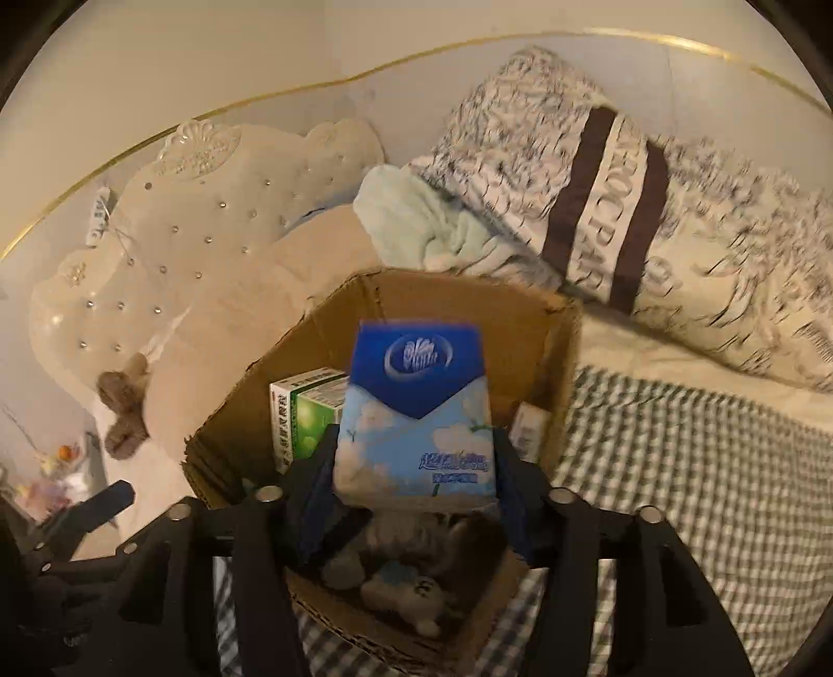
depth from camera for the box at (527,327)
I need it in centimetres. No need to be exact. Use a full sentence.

The box at (527,327) sits 28cm from the camera.

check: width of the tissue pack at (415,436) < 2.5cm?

no

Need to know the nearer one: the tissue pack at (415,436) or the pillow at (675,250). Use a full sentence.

The nearer to the camera, of the tissue pack at (415,436) and the pillow at (675,250), is the tissue pack.

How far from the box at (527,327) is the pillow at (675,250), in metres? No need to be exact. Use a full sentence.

In the real scene, the pillow at (675,250) and the box at (527,327) are separated by 0.22m, point to point.

